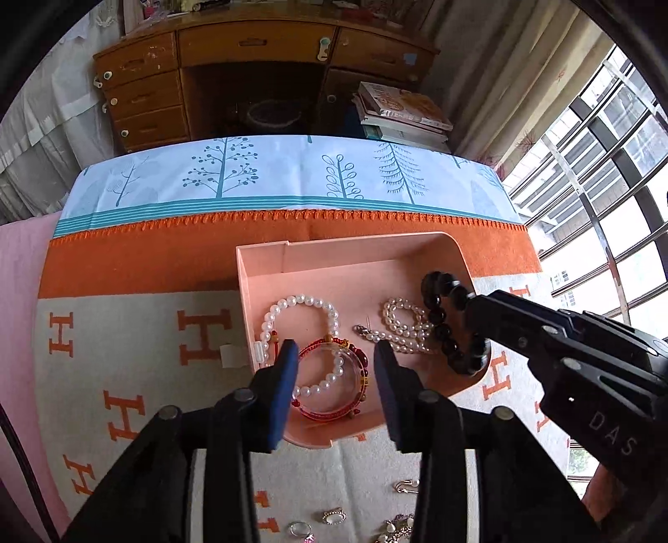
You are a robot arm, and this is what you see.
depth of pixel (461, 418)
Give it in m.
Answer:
about 0.060 m
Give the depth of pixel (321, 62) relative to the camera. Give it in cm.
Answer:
about 59.6 cm
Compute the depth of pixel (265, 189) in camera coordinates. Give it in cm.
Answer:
about 23.9 cm
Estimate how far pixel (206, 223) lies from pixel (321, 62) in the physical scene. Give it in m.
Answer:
about 0.760 m
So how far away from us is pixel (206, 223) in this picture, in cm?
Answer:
about 21.1 cm
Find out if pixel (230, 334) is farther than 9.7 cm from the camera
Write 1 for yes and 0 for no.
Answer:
1
